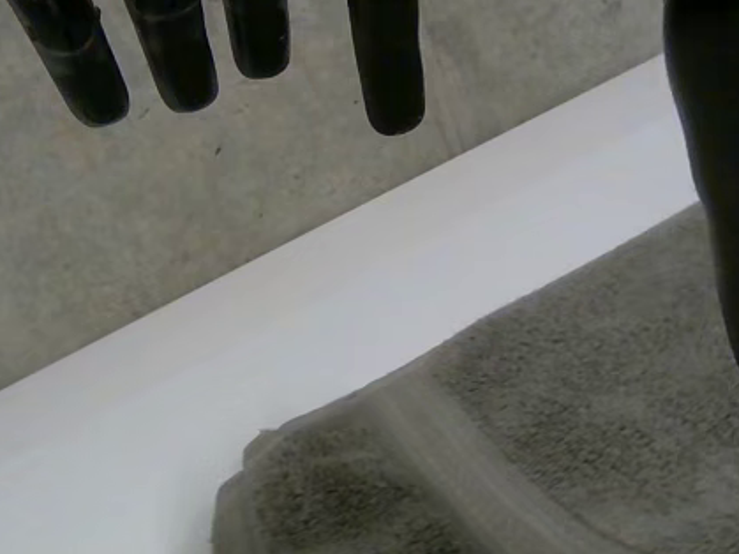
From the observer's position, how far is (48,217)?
56.7 centimetres

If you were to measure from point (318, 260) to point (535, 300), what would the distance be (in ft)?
0.77

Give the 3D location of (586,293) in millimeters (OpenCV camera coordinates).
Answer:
(113, 9, 356)

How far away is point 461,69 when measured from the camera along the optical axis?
65.9cm

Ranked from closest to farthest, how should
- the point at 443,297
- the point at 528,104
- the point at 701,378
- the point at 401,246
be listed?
1. the point at 701,378
2. the point at 443,297
3. the point at 401,246
4. the point at 528,104

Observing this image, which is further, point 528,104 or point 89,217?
point 528,104

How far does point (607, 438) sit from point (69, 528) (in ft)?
0.88

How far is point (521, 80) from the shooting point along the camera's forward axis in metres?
0.68

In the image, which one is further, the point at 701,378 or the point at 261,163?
the point at 261,163

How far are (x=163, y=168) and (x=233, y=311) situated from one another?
0.478ft

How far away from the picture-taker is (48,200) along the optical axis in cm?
56.4

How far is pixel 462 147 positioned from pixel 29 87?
37.9 centimetres

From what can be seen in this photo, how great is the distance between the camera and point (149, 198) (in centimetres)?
59.0

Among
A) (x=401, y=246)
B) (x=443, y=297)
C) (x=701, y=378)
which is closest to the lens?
(x=701, y=378)

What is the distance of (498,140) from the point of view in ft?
2.20

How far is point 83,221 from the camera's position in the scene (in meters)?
0.58

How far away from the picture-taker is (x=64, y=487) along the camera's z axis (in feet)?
1.28

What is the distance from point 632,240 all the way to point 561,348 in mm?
98

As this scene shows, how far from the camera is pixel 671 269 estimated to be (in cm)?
34.7

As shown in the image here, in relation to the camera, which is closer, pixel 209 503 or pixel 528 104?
pixel 209 503

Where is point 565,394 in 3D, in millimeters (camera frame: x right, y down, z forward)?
(85, 51, 296)

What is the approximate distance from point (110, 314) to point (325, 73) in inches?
11.08

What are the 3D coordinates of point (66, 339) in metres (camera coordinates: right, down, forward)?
(-0.258, 0.053, 0.593)
